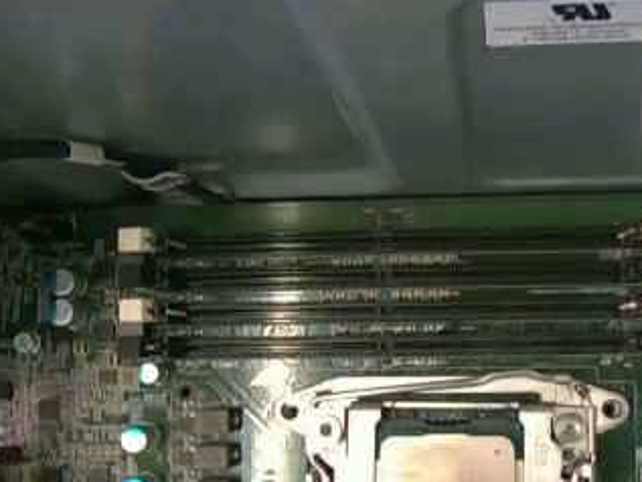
**Question:** If you stretched a string from point column 90, row 106 straight to point column 25, row 189, how long would it be?
**Answer:** 6.9 cm.

**Question:** Estimate how far from the lens point column 25, row 189 is.
**Answer:** 24.2 cm.

**Question:** how about point column 312, row 335, is it farther than 60 cm from the camera
**Answer:** No.

**Question:** Is point column 90, row 106 further back in the scene than point column 51, row 229?
**Answer:** No.

**Question:** Compute the depth of point column 458, row 320 in camera coordinates.
**Answer:** 23.0 cm.

**Question:** How far are point column 229, row 140 and point column 458, row 320 from each other?
**Answer:** 8.2 cm.

**Question:** Would you say point column 229, row 140 sits under 10 cm away from the camera?
**Answer:** No.

